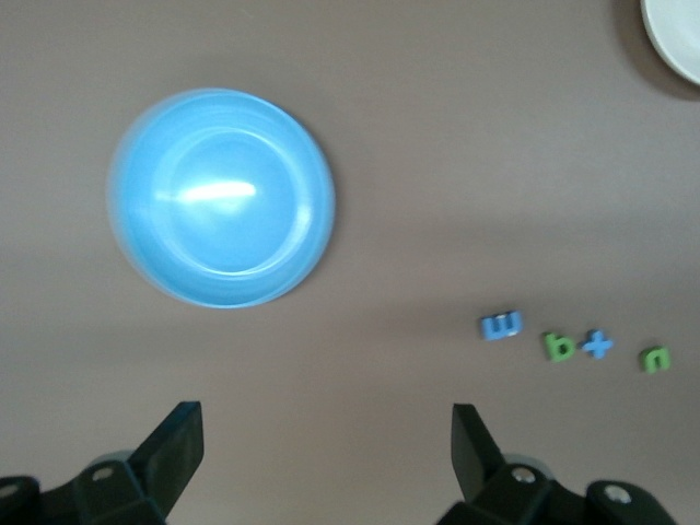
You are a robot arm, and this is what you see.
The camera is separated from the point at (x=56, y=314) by 16.8in.
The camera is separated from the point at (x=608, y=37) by 15.9in.
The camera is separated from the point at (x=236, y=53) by 15.6in.
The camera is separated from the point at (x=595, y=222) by 16.9in.
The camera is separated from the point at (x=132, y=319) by 16.9in.
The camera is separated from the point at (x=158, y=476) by 4.6in.
